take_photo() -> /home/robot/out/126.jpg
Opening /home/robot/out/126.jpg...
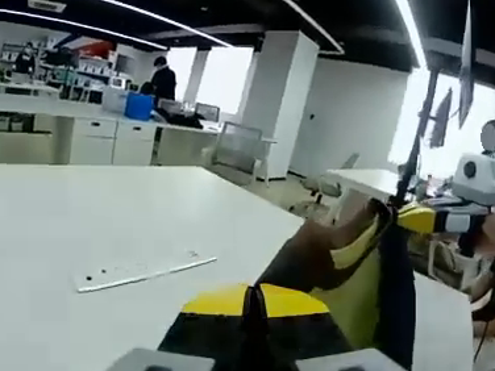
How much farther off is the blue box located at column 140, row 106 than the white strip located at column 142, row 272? 2.0 m
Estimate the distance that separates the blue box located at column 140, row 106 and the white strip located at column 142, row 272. 2.3 m
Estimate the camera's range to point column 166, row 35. 5.5 m
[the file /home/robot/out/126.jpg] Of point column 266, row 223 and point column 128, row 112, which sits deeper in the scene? point column 128, row 112
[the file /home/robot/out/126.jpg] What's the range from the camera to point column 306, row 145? 5.2 m
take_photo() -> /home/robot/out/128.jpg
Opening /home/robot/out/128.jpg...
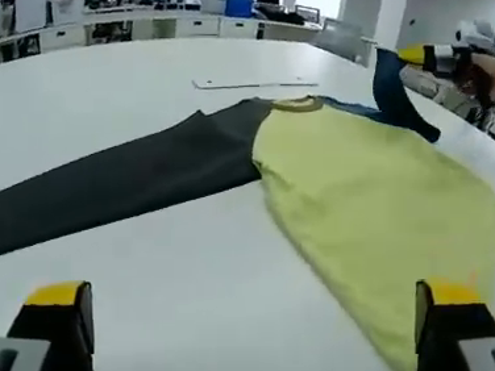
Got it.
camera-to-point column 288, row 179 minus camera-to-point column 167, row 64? -0.3 m
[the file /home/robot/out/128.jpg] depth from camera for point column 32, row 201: 0.2 m
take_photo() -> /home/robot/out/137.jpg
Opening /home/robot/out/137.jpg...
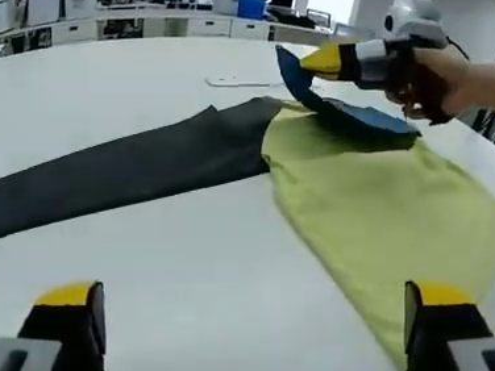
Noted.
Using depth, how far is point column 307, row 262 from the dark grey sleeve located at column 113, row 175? 0.2 m
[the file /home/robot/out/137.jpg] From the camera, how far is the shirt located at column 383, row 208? 0.3 m
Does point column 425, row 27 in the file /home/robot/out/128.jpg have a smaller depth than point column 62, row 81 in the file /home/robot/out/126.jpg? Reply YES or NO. YES
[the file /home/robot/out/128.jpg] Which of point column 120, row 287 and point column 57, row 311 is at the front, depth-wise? point column 57, row 311
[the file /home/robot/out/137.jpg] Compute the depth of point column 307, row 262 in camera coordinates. 0.2 m
